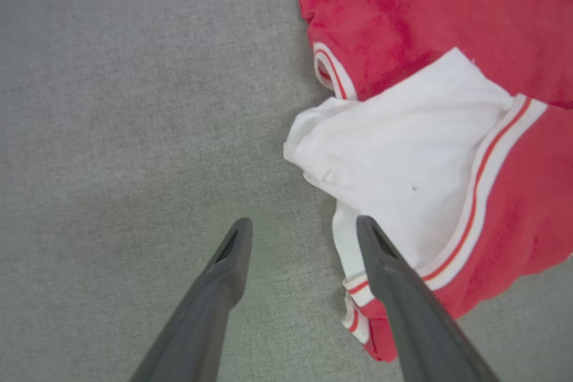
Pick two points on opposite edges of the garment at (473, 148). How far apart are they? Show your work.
True span ≈ 15.6 cm
Endpoints: (438, 60), (524, 274)
Span in pixels = √((524 − 438)² + (274 − 60)²) = 231 px
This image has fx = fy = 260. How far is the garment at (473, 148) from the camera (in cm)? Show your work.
Depth = focal length × true span / span in pixels = 260 × 15.6 / 231 = 17.6 cm
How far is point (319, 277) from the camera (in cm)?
17.9
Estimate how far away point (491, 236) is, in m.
0.175
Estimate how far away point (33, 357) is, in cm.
18.5
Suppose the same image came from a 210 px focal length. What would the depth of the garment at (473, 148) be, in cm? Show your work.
Depth = focal length × true span / span in pixels = 210 × 15.6 / 231 = 14.2 cm
